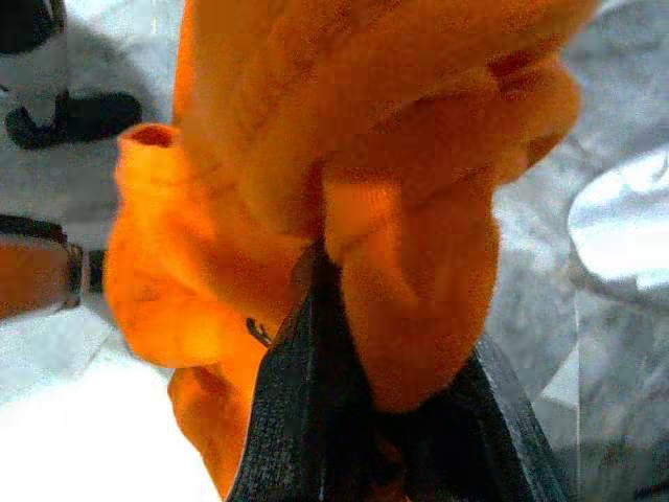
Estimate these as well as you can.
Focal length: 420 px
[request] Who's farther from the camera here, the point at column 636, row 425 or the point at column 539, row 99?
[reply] The point at column 636, row 425
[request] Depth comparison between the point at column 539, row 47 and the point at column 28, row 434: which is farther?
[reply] The point at column 28, row 434
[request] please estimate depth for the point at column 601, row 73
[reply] 0.979 meters
